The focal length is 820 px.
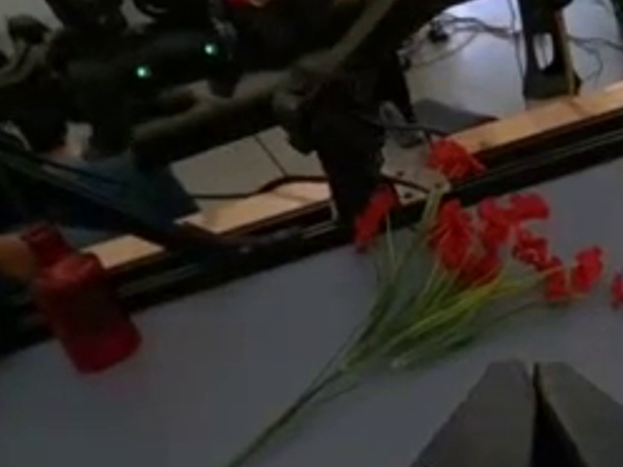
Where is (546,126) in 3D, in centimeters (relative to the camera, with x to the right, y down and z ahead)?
(25.4, -11.6, 85.8)

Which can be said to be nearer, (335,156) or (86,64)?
(86,64)

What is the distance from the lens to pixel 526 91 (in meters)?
3.169

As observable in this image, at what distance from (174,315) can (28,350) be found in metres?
0.141

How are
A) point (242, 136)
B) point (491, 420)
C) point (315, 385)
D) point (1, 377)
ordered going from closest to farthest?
point (491, 420) → point (315, 385) → point (1, 377) → point (242, 136)

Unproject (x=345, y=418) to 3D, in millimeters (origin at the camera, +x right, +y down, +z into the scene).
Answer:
(25, 128, 565)

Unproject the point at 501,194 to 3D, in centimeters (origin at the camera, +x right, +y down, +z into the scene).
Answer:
(18.5, -3.8, 77.8)

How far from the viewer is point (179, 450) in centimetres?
59.8

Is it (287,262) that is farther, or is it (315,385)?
(287,262)

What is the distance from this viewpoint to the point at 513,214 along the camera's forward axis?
0.692 meters

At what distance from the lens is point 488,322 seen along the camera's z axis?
60.4cm

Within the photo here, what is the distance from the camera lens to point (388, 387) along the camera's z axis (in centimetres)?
57.9

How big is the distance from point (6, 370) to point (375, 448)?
402 mm

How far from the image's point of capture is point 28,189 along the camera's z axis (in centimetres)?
76.3

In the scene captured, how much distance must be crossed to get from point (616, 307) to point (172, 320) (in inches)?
15.75

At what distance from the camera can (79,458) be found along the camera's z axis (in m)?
0.631

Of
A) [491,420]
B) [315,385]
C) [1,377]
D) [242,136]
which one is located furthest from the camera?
[242,136]

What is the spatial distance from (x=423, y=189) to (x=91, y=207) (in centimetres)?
29.9

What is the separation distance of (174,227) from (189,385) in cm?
18.3

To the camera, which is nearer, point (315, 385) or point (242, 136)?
point (315, 385)

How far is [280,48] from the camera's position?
0.705 metres

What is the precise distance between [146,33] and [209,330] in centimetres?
25.0

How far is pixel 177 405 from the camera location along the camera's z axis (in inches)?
25.42
